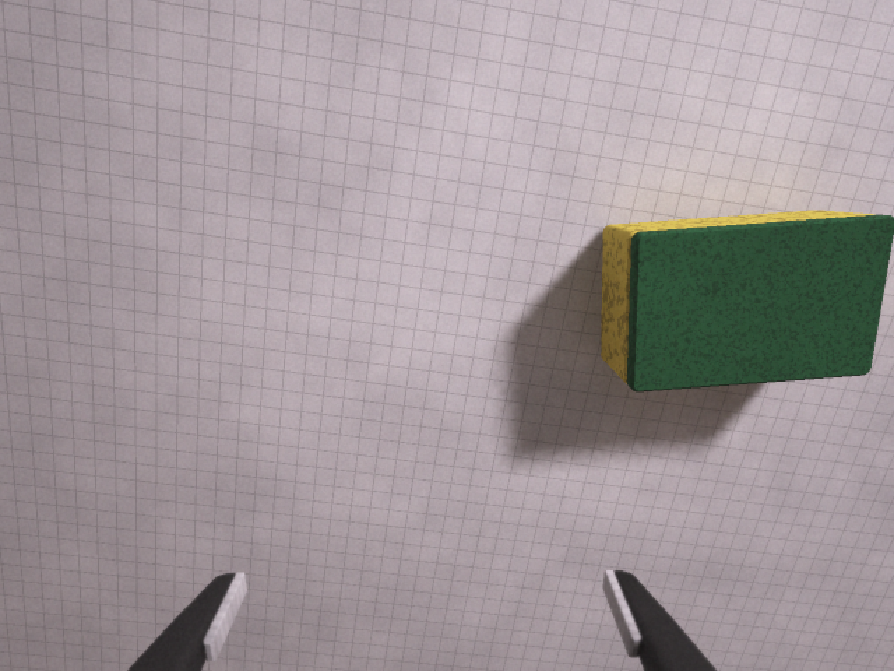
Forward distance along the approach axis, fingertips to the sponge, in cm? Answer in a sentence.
The gripper's remaining advance to be level with the sponge is 9.5 cm.
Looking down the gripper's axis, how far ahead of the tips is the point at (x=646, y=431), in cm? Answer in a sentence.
The approach-axis offset between the TCP and the point at (x=646, y=431) is 13.1 cm.
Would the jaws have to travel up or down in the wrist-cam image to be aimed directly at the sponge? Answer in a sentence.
Judging by the wrist camera, the tool tip reaches alignment with the sponge by moving up.
